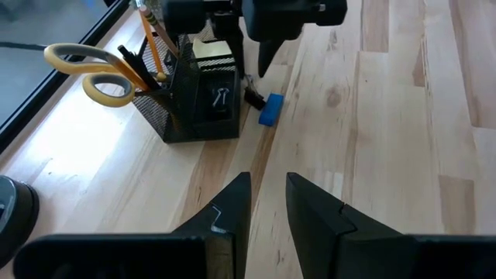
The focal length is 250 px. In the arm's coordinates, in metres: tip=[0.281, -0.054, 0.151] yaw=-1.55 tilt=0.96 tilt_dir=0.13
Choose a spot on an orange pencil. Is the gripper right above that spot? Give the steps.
Orange pencil: pixel (149, 38)
Where the gripper would land: (287, 256)
Offset right in the image ≈ -0.139 m
Offset up in the image ≈ 0.219 m
Image right, in the arm's axes = (cos(yaw), sin(yaw)) = (cos(-1.55), sin(-1.55)) = (0.021, -1.000)
Image up, in the arm's axes = (-sin(yaw), cos(yaw)) = (1.000, 0.021)
Move = offset right * image right + offset up * image up = -0.139 * (0.021, -1.000) + 0.219 * (1.000, 0.021) = (0.216, 0.144) m
New position = tip + move = (0.281, -0.054) + (0.216, 0.144) = (0.497, 0.090) m
Distance to move = sqrt(0.216^2 + 0.144^2) = 0.260 m
Lined up (within 0.02 m)? 0.260 >= 0.02, so no
